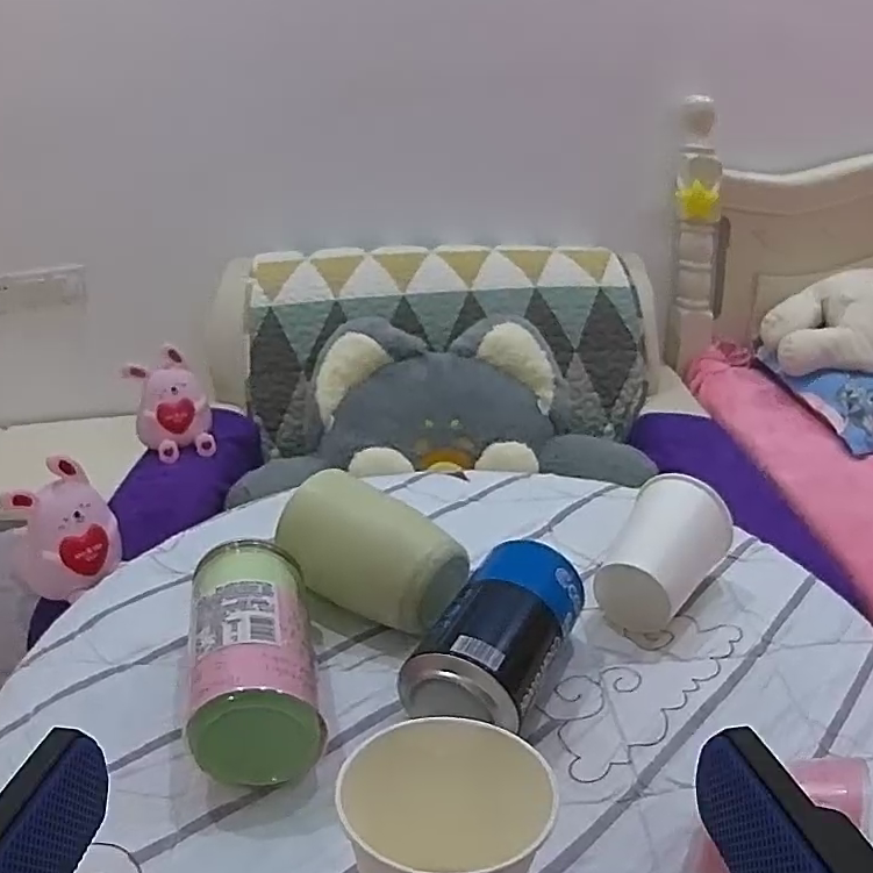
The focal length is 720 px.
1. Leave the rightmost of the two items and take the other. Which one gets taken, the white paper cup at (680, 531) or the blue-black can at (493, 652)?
the blue-black can
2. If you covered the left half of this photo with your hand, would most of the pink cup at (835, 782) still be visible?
yes
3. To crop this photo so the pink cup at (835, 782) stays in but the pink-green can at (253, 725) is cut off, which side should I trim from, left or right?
left
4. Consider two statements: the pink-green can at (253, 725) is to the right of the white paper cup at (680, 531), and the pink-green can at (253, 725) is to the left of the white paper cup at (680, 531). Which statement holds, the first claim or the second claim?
the second claim
